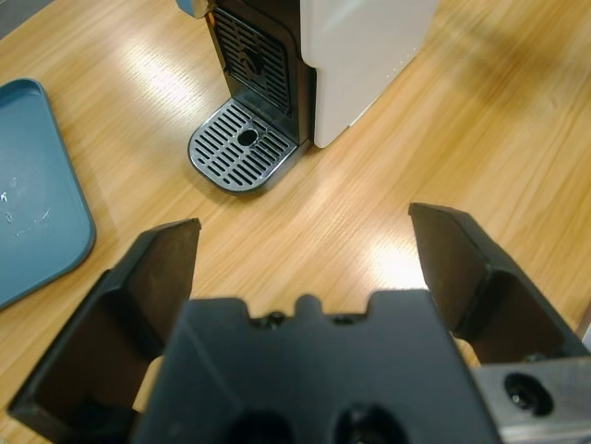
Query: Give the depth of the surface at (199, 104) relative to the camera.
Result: The range from the camera to the surface at (199, 104) is 28.2cm.
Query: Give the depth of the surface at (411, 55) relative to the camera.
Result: The range from the camera to the surface at (411, 55) is 28.0cm.
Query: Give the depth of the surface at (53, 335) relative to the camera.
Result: The range from the camera to the surface at (53, 335) is 21.9cm.
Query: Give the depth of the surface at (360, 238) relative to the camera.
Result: The range from the camera to the surface at (360, 238) is 24.3cm.
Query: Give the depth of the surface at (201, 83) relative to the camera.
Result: The range from the camera to the surface at (201, 83) is 28.9cm.
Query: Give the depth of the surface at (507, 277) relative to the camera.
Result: The range from the camera to the surface at (507, 277) is 7.1cm.
